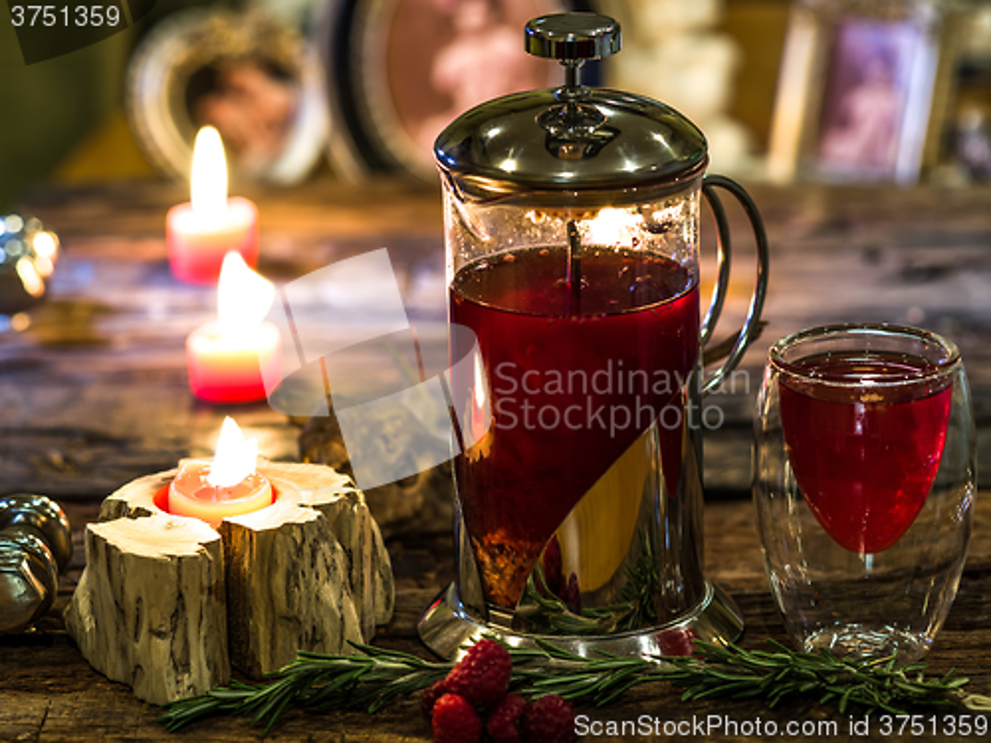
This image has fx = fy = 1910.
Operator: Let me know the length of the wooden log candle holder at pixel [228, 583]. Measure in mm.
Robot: 108 mm.
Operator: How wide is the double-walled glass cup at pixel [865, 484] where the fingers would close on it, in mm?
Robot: 73 mm.
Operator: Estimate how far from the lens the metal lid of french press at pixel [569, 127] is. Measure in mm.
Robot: 609 mm.
